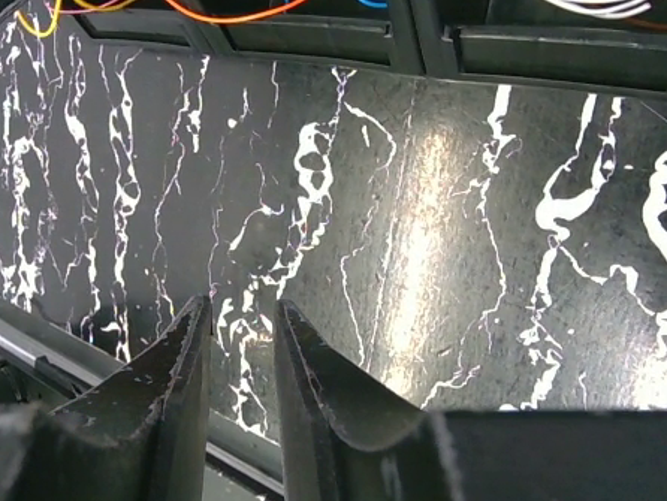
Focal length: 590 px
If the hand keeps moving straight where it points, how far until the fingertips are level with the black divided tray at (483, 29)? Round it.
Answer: 0.12 m
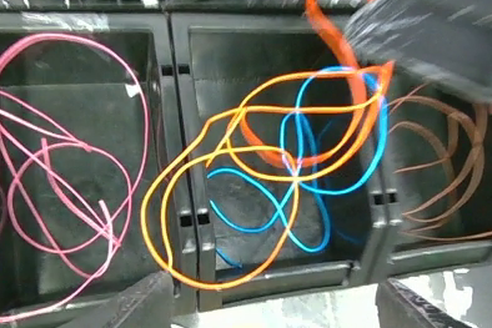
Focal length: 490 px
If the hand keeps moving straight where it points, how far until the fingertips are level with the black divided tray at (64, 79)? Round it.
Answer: 0.21 m
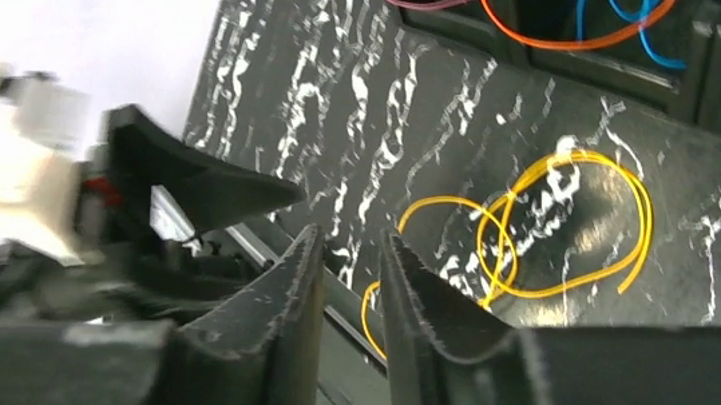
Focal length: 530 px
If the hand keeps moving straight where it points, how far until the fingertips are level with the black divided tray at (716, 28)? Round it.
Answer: 0.12 m
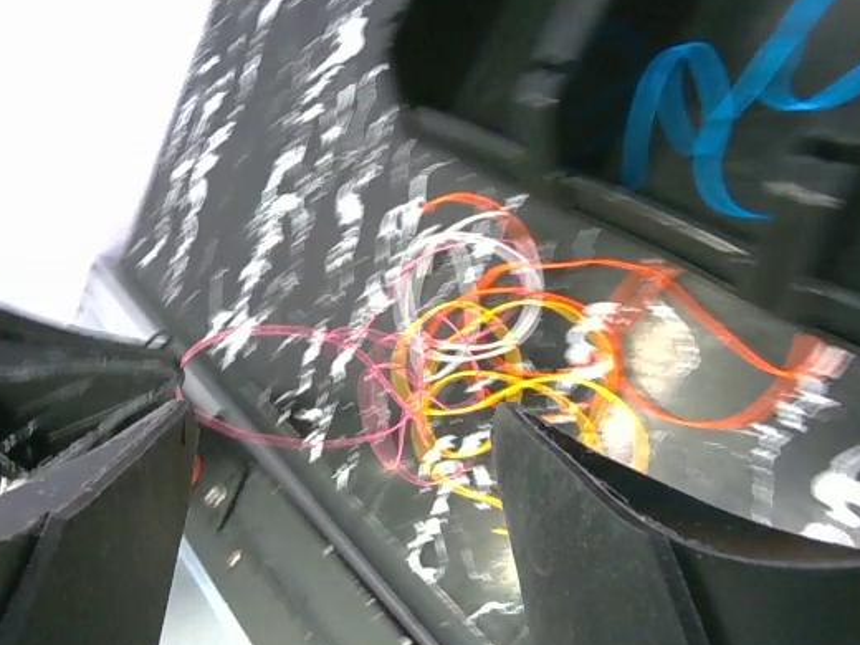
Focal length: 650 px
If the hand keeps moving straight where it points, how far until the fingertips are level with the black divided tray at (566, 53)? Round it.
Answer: 0.20 m
